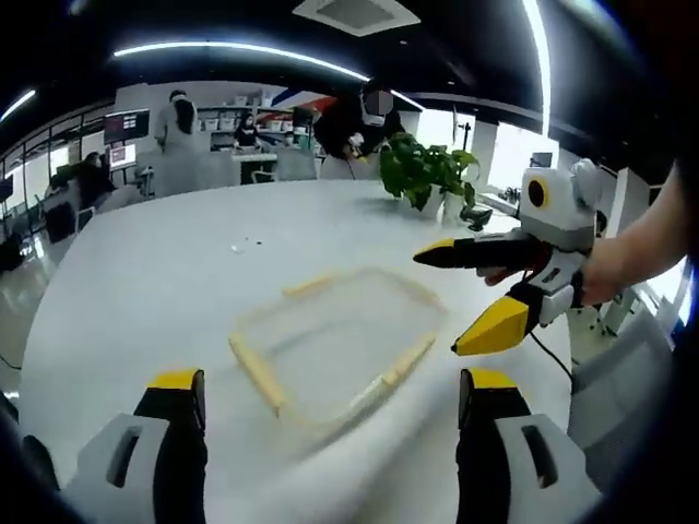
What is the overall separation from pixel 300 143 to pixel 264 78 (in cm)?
194.4

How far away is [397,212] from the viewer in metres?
0.761

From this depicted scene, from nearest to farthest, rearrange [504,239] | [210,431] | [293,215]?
[210,431], [504,239], [293,215]

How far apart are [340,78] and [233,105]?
244.6 centimetres

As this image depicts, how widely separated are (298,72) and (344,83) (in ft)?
3.469

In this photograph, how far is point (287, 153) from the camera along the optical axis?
91.11 inches

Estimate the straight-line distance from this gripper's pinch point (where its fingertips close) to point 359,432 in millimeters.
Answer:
93

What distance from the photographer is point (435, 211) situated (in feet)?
2.416

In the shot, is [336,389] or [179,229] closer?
[336,389]

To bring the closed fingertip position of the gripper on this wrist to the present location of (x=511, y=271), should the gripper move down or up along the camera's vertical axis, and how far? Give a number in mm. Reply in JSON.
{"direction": "up", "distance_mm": 44}

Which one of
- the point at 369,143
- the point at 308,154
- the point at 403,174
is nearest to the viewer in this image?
the point at 403,174

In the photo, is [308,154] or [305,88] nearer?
[308,154]

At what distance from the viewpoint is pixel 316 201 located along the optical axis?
74.7 cm

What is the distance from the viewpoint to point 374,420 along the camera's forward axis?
16.4cm

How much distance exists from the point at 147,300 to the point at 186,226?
0.290 meters

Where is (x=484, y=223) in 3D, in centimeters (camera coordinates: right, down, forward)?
(58.9, -17.4, 81.8)

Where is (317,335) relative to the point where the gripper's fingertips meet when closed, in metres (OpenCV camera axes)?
(-0.025, 0.028, 0.124)

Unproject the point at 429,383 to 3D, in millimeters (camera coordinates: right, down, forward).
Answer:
(89, 121, 202)

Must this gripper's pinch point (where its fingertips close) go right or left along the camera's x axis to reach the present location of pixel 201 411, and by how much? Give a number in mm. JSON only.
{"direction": "left", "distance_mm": 59}

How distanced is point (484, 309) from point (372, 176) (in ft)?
4.208

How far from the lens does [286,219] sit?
1.835ft

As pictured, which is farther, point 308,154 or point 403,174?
point 308,154

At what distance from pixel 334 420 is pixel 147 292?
307mm

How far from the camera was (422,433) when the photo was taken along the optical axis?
152 millimetres

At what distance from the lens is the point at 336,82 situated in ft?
12.949

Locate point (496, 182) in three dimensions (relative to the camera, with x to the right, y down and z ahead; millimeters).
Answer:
(3315, -1773, 3938)

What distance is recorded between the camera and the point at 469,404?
7.2 cm
